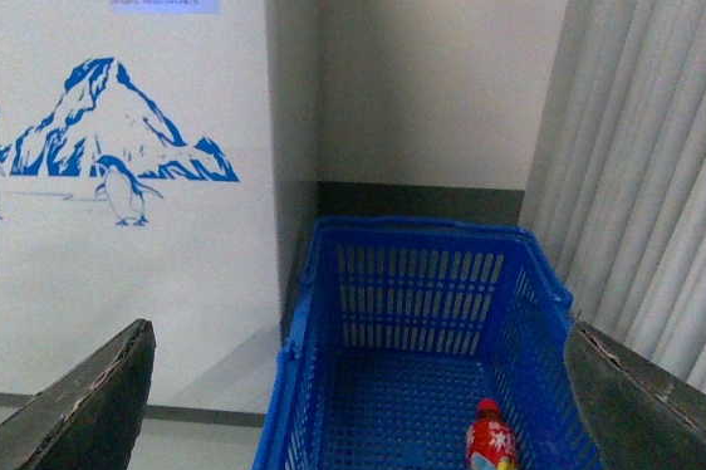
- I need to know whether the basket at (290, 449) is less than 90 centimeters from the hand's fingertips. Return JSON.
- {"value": true}
